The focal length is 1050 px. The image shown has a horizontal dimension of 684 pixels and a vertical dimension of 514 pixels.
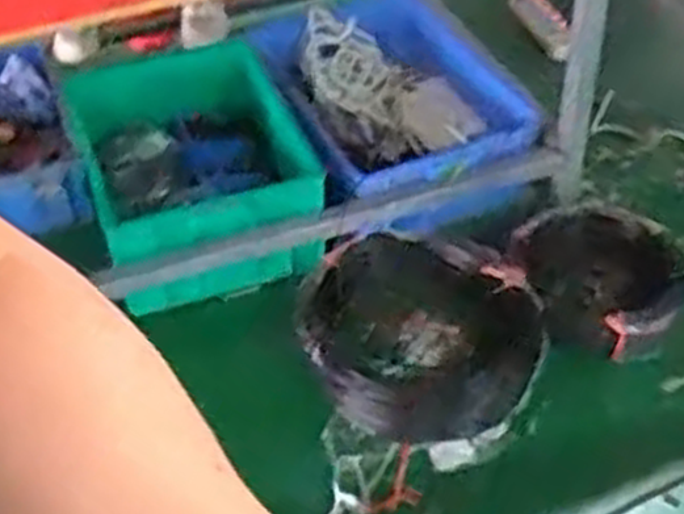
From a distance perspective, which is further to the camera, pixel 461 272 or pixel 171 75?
pixel 171 75

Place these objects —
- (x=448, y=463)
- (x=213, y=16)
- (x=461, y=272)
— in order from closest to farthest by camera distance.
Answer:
(x=448, y=463), (x=461, y=272), (x=213, y=16)

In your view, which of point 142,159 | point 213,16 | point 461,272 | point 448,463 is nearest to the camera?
point 448,463

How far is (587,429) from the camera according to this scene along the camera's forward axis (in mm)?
1771

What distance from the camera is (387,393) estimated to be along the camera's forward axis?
1739 mm

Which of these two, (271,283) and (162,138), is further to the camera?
(162,138)

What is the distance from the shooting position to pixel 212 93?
2233mm

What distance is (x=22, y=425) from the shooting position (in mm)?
411

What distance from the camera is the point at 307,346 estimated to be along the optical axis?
5.708 feet

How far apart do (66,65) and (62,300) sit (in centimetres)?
186.5

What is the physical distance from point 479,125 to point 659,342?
573mm

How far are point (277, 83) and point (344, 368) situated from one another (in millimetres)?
778

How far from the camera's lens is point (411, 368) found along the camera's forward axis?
5.861ft

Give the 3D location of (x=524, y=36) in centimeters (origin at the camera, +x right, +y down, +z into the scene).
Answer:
(44.5, -53.9, 259.8)

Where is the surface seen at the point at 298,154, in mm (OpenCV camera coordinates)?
(-86, -202, 2069)

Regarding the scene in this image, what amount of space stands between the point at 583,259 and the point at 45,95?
44.50 inches

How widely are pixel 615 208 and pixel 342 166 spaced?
54.2 cm

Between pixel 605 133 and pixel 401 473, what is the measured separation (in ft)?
2.94

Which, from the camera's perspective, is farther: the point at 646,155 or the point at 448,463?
the point at 646,155

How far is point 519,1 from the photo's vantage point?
2.58 m

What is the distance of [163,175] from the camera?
6.961 ft

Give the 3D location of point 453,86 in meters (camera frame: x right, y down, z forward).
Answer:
(0.235, -0.360, 2.231)

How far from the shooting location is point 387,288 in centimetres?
191.3
